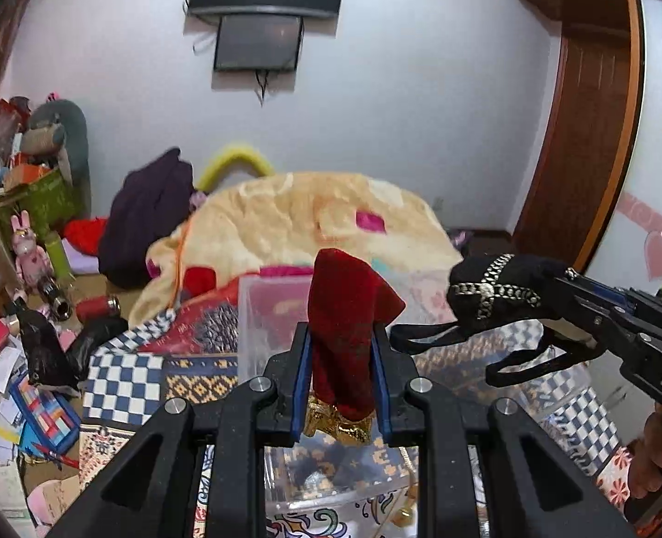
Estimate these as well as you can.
between the yellow blanket at (295, 220) and the black bag at (494, 291) which is further from camera
(A) the yellow blanket
(B) the black bag
A
between the patterned bedspread at (157, 376) and the point at (492, 409) which is further from camera
(A) the point at (492, 409)
(B) the patterned bedspread at (157, 376)
B
between the red velvet pouch at (346, 312) and the point at (571, 380) which is further from camera
(A) the red velvet pouch at (346, 312)
(B) the point at (571, 380)
B
between the point at (99, 260) and the point at (253, 291) which is further from camera
(A) the point at (99, 260)
(B) the point at (253, 291)
A
